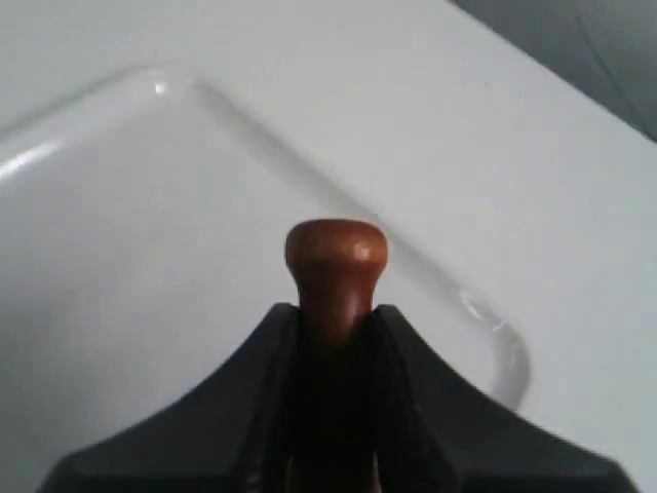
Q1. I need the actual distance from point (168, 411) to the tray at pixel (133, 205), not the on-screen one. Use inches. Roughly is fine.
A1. Somewhere around 7 in.

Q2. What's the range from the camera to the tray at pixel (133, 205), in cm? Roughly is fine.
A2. Estimated at 23 cm.

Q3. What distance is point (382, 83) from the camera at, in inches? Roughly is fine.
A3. It's roughly 13 in from the lens.

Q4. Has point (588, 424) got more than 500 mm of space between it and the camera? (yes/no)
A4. No

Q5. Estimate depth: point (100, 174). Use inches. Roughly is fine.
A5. Roughly 9 in from the viewpoint.

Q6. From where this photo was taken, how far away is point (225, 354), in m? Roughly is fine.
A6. Somewhere near 0.21 m.

